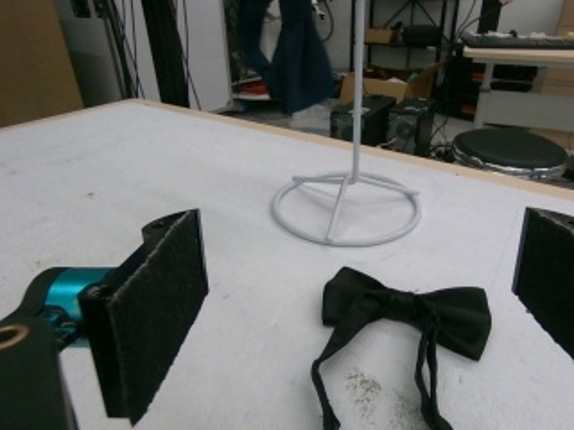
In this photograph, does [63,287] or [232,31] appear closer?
[63,287]

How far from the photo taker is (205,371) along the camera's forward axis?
0.215 meters

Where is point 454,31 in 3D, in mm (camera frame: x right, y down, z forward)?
(1251, -1372, 2794)

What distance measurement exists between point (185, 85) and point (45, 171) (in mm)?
1180

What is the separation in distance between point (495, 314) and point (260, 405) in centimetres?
15.6

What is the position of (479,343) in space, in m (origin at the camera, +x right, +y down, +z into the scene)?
(0.108, 0.072, 0.208)

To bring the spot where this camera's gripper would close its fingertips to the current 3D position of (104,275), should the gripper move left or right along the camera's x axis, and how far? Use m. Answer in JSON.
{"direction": "left", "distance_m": 0.053}

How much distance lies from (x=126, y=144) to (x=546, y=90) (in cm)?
234.4

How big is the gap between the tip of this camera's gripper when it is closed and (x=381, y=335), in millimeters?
138

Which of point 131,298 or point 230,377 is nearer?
point 131,298

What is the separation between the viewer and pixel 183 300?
91mm

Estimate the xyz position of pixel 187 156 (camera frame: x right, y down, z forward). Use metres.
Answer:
(-0.121, -0.071, 0.489)

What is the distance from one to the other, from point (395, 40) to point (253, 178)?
2905mm

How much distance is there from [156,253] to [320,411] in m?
0.149

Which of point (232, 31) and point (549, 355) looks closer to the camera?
point (549, 355)

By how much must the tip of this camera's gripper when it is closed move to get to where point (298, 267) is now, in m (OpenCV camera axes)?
(-0.009, 0.031, 0.178)

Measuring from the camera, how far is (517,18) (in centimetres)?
245.4

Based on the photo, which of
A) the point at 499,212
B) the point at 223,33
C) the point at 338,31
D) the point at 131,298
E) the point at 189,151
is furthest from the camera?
the point at 338,31

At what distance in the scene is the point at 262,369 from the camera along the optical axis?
0.702ft

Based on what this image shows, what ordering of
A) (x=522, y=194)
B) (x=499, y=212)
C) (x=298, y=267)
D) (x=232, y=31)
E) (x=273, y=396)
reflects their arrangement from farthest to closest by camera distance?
(x=232, y=31), (x=522, y=194), (x=499, y=212), (x=298, y=267), (x=273, y=396)

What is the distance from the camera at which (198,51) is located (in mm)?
2473

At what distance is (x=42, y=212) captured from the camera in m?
0.380

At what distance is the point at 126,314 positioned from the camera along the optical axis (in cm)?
7.0

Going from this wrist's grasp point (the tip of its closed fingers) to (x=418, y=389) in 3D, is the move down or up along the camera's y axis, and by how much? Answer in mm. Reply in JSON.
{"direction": "down", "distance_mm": 77}

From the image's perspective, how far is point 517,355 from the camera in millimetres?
209

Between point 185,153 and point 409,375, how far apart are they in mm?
390

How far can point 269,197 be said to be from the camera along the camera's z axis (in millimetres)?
388
